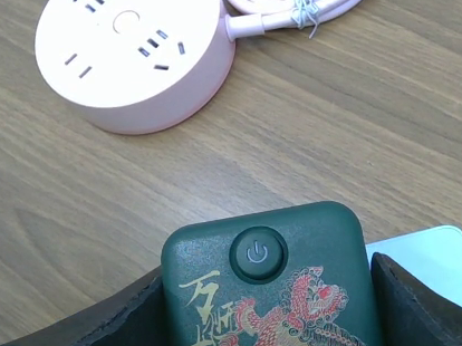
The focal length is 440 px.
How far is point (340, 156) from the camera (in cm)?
21.1
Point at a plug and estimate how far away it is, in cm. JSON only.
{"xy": [136, 47], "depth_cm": 21.0}
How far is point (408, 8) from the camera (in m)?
0.227
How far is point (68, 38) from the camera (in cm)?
21.8
